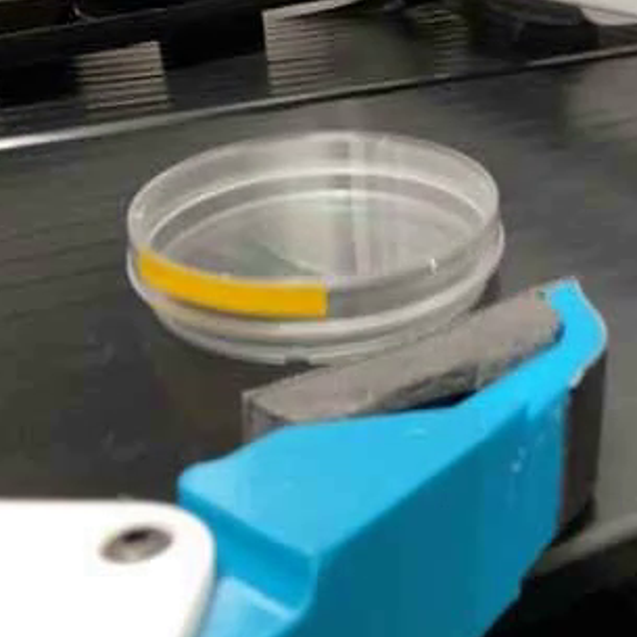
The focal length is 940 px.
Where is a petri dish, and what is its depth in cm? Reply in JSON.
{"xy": [314, 245], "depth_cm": 25.0}
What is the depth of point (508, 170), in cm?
31.6
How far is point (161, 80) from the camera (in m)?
0.417
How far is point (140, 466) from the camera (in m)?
0.177
